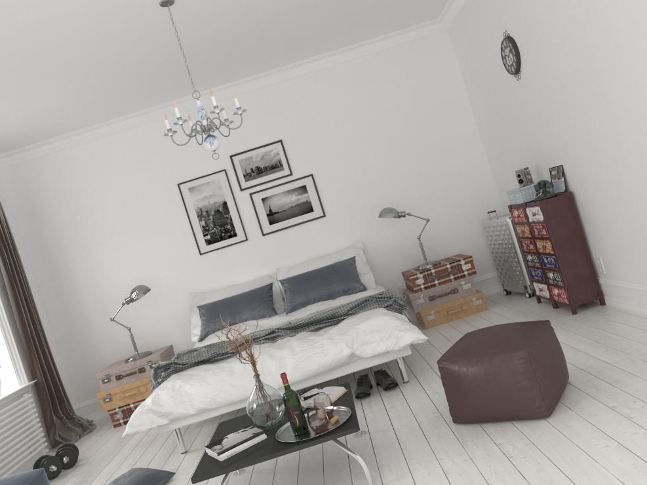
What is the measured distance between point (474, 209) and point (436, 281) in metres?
1.17

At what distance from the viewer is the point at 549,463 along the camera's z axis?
8.06 feet

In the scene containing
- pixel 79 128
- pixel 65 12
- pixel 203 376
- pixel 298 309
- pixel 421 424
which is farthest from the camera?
pixel 79 128

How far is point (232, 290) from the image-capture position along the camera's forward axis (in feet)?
19.9

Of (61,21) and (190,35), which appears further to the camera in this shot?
(190,35)

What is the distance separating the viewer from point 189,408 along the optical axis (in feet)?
13.2

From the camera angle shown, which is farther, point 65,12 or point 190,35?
point 190,35

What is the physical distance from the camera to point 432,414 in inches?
135

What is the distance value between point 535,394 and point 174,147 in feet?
15.4

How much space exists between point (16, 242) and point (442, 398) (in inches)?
192

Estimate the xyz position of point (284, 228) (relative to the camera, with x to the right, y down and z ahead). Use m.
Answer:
(-0.43, -0.15, 6.33)

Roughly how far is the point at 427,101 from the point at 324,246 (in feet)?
6.35

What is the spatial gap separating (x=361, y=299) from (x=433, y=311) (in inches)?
56.8

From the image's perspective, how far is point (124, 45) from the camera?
4446 millimetres

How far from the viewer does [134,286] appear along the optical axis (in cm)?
633

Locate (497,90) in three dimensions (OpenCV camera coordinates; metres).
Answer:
(1.64, -1.42, 5.44)

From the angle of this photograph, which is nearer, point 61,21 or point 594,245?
point 61,21

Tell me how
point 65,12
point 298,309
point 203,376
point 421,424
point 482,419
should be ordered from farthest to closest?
point 298,309 > point 203,376 > point 65,12 > point 421,424 > point 482,419

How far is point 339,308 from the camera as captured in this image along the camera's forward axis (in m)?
4.46

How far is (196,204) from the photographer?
6.32 meters

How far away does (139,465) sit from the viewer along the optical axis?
423 cm

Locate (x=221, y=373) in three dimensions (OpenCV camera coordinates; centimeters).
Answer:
(-71, 92, 409)

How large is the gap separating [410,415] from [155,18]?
3.22m
